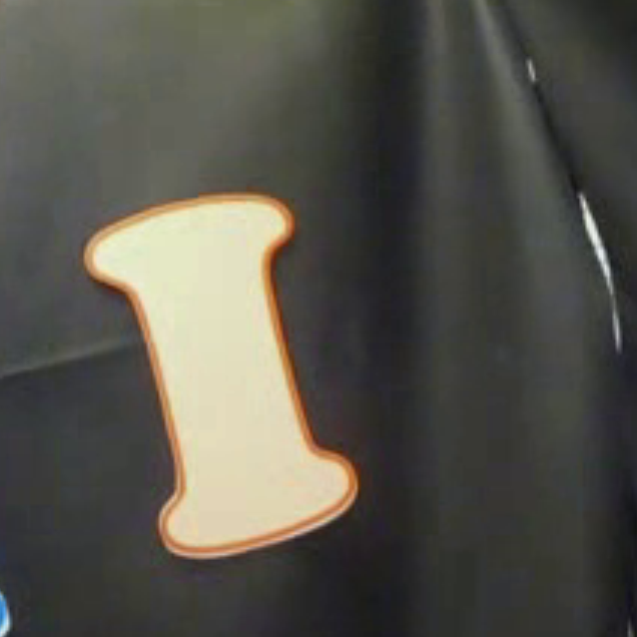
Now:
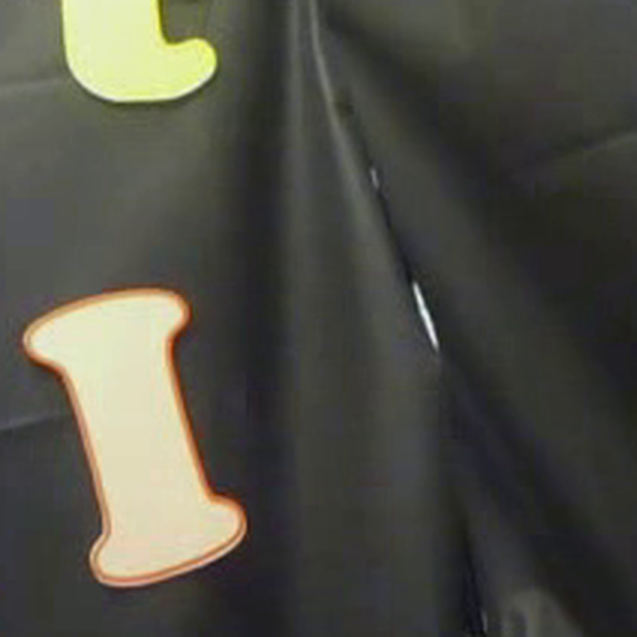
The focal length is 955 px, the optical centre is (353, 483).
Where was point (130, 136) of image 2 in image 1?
[227, 20]
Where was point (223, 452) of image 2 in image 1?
[332, 393]
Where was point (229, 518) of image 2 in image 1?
[337, 475]
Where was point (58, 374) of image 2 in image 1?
[127, 296]
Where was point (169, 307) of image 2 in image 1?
[268, 218]
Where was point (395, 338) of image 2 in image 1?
[553, 254]
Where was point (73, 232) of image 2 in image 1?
[153, 131]
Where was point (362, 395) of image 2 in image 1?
[509, 332]
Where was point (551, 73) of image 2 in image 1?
out of view
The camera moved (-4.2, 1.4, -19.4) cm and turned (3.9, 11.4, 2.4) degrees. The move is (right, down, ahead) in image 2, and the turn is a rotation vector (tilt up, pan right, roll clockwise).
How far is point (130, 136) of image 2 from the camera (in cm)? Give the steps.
Same point in image 1: (227, 20)
Lens distortion: too large to triangulate
Depth ≈ 91.7 cm
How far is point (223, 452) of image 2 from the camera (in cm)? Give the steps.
Same point in image 1: (332, 393)
Lens distortion: too large to triangulate
Depth ≈ 95.7 cm
